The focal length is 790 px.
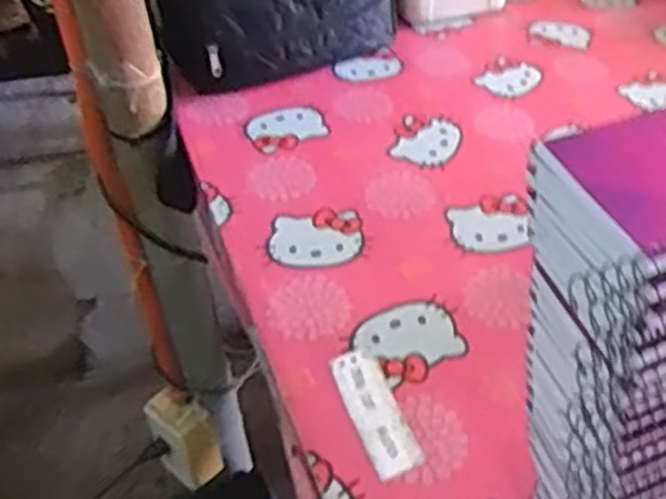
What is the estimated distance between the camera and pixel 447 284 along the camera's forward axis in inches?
25.21

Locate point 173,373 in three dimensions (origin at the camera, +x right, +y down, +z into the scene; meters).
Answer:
(-0.184, 0.150, 1.061)

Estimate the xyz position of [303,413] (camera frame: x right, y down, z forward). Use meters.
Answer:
(-0.014, 0.111, 0.571)

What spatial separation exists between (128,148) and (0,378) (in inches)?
38.48

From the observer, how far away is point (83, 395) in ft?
5.562

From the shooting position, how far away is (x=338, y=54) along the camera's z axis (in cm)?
91.1

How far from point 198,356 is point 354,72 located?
404mm

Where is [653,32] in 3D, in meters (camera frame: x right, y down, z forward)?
(0.411, -0.278, 0.945)

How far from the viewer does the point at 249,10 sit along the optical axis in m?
0.842

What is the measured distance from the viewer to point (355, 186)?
2.468 ft

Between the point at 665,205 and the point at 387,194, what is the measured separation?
47.5cm

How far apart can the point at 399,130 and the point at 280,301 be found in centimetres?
24.9

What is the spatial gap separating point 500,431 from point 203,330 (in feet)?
1.876

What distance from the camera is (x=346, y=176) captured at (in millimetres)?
768

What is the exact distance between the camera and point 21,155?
233.2 cm

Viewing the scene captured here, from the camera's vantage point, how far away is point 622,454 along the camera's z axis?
32.4cm

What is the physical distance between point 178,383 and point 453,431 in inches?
23.46

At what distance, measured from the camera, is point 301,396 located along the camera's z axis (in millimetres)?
583
